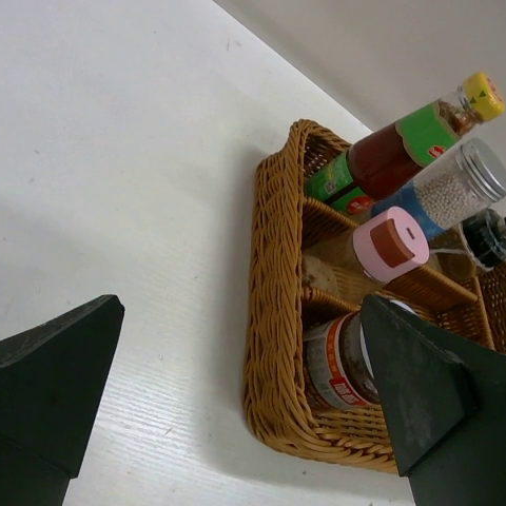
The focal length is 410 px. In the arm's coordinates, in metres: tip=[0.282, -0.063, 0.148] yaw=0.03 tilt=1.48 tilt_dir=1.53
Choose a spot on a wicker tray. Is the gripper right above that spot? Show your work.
Wicker tray: at (289, 220)
Spot straight below the gripper: (107, 389)
Gap right in the image ~ 0.091 m
Gap up in the image ~ 0.123 m
Image right, in the arm's axes = (cos(yaw), sin(yaw)) = (cos(0.03), sin(0.03)) = (1.000, 0.030)
Image up, in the arm's axes = (-sin(yaw), cos(yaw)) = (-0.030, 1.000)
Move = gap right * image right + gap up * image up = 0.091 * (1.000, 0.030) + 0.123 * (-0.030, 1.000) = (0.087, 0.126) m
Goal = tip + move = (0.282, -0.063) + (0.087, 0.126) = (0.369, 0.063) m
Length of the move = sqrt(0.087**2 + 0.126**2) = 0.153 m
Lined up (within 0.02 m)? 0.153 >= 0.02, so no
